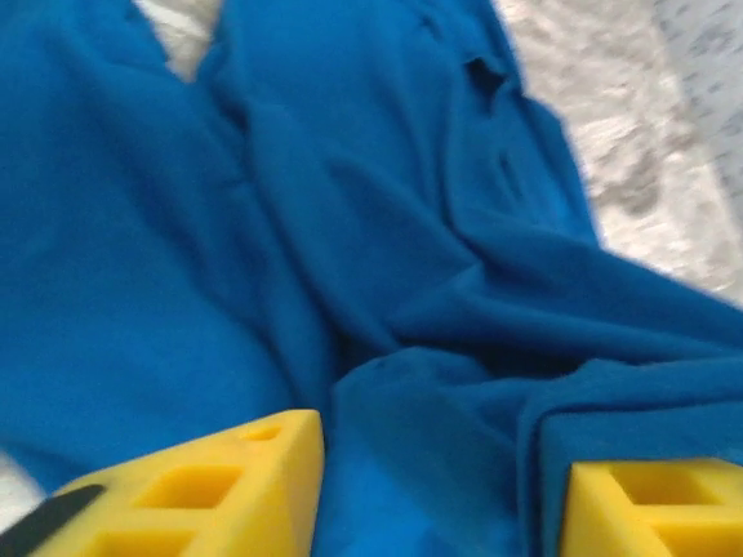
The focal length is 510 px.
**Question:** How far is the t-shirt located at (387, 222) from the end of the gripper fingers? Answer in a sentence.
**Answer:** The straight-line distance between the gripper tips and the t-shirt located at (387, 222) is 7.2 inches.

